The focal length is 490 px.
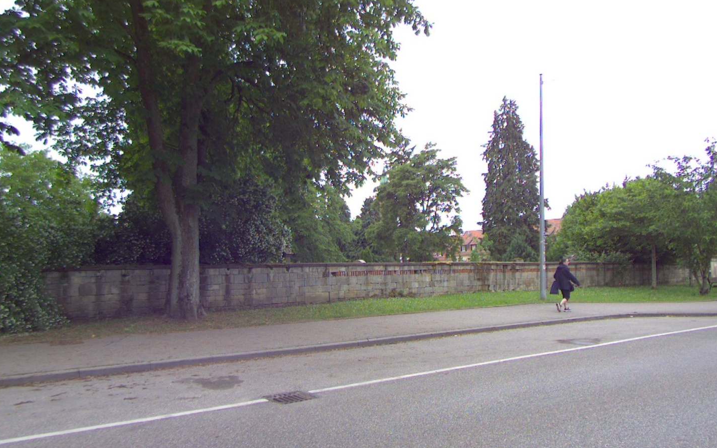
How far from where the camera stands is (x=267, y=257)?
16.4 m

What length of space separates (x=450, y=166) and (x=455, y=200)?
149 inches

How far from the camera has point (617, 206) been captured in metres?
26.5

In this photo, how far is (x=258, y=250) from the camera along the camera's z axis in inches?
643

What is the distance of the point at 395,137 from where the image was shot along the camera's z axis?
1392 centimetres

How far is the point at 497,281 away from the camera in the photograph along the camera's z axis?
22623mm

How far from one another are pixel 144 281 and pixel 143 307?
2.32ft

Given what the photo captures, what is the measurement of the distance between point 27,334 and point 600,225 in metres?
27.6

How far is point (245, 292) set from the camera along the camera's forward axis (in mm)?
14863

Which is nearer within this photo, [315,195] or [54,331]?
[54,331]

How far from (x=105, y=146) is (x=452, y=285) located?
1410 cm

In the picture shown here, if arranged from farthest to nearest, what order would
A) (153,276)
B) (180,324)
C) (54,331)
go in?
(153,276) > (180,324) > (54,331)

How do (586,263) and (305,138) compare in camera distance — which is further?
(586,263)

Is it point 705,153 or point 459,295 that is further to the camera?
point 705,153

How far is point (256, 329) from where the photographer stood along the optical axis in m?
10.5

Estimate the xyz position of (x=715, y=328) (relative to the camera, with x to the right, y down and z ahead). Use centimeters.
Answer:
(798, 227, 1169)

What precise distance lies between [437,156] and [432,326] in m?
46.6

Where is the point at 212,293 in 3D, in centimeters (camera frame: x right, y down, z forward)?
(-434, 196, 1424)

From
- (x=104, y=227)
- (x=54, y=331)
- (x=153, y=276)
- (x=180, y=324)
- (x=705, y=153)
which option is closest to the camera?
(x=54, y=331)

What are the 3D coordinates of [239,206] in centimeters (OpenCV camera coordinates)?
(-371, -53, 1513)

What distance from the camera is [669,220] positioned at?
23439 millimetres

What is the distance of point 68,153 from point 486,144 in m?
50.5

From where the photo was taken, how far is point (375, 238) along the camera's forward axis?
59.5 m
